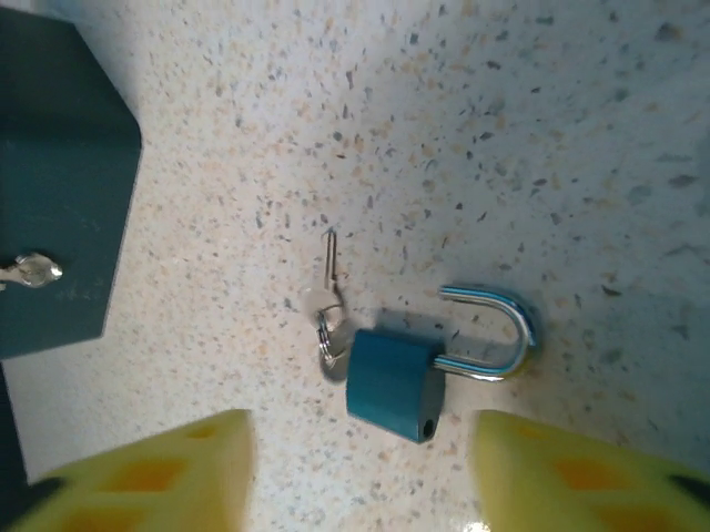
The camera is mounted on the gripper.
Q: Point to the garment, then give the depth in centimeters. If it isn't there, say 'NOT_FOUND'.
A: NOT_FOUND
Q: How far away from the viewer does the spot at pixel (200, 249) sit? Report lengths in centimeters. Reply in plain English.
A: About 18.7 centimeters.
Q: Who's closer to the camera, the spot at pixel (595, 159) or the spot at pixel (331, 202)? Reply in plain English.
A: Pretty sure it's the spot at pixel (595, 159).
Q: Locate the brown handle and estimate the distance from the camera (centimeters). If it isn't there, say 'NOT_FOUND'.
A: NOT_FOUND
